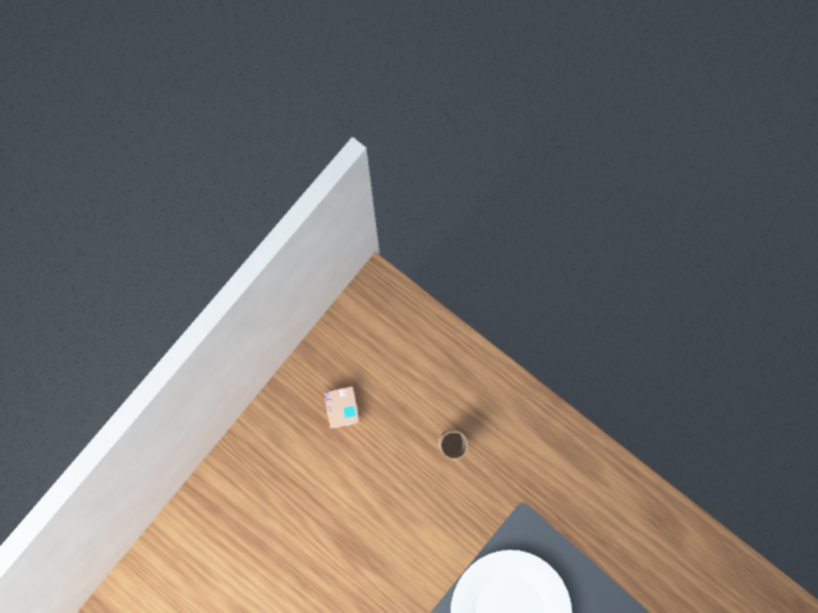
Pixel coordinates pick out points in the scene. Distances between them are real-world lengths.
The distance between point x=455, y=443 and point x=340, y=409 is 22.1cm.
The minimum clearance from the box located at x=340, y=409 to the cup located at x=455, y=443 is 14.8cm.
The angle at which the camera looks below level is 82°.
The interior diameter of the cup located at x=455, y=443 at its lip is 4.5cm.
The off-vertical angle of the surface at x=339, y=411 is 90°.
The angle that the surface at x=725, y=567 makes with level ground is 0°.
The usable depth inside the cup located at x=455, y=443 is 6.1cm.
